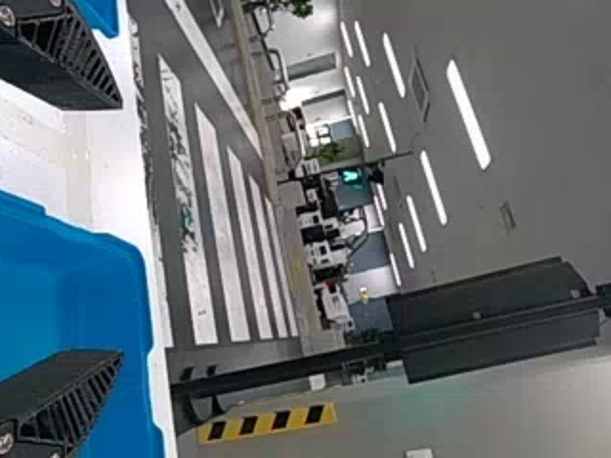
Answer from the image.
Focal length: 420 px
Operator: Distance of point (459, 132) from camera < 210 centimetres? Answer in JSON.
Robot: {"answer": false}
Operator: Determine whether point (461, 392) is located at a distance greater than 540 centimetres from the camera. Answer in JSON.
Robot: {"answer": false}
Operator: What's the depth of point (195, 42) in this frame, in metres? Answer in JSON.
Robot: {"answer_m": 4.454}
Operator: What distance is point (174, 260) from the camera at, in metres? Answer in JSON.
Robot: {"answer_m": 2.569}
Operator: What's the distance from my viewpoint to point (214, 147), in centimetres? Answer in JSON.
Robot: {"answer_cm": 416.3}
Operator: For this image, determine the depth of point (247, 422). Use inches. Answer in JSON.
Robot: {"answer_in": 89.8}
